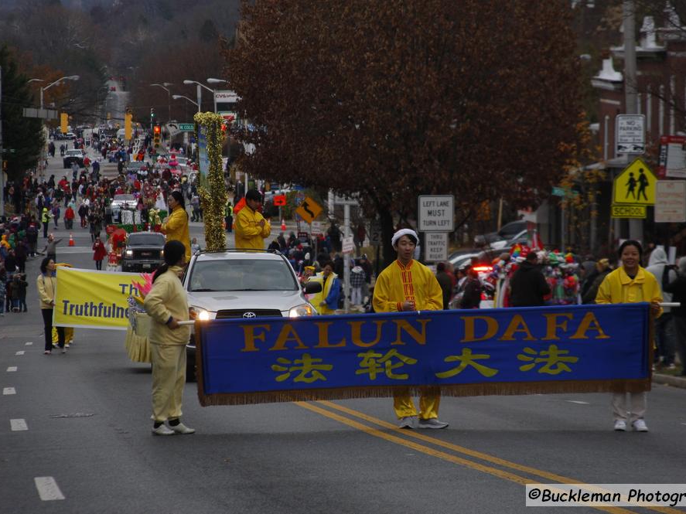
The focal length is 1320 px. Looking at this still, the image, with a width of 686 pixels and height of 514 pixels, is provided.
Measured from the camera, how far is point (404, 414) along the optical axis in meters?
13.1

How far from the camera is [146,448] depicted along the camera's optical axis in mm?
11995

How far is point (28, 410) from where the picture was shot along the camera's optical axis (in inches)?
621

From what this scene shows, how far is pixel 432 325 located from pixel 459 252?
34186 millimetres

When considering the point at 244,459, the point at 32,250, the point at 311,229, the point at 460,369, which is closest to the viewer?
the point at 244,459

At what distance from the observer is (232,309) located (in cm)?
1756

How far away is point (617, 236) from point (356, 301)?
9.28 m

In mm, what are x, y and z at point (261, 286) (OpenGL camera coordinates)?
(-1164, -421, -18986)

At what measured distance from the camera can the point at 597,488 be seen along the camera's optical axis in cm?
958

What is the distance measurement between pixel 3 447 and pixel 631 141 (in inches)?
559

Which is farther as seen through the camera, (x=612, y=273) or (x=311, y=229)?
(x=311, y=229)

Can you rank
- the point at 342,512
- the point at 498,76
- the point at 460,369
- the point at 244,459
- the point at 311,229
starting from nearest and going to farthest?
the point at 342,512 → the point at 244,459 → the point at 460,369 → the point at 498,76 → the point at 311,229

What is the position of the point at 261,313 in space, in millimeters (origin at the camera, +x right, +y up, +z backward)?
(-1089, -757, -17752)

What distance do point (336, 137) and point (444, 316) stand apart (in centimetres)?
2658

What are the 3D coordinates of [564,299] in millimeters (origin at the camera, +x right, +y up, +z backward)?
(4534, -872, -27134)

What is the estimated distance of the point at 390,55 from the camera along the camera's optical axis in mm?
37592

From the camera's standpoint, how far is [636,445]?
12.0 meters

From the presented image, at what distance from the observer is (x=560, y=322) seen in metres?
13.4

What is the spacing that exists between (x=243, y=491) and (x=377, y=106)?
28976 millimetres

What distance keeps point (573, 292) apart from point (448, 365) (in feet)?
47.6

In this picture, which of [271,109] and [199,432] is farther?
[271,109]

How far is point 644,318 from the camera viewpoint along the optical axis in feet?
43.9

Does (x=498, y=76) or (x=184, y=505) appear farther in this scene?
(x=498, y=76)
